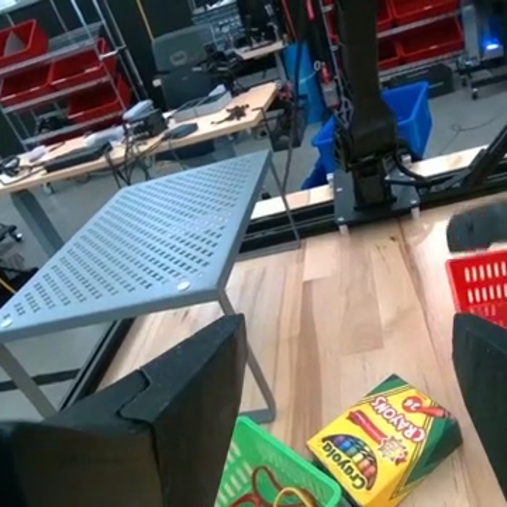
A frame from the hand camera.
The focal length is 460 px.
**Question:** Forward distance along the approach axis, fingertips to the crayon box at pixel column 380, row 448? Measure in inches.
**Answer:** around 6.8 in

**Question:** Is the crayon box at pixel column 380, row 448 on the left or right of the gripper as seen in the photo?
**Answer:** right

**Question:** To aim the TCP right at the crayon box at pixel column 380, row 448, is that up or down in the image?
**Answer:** down

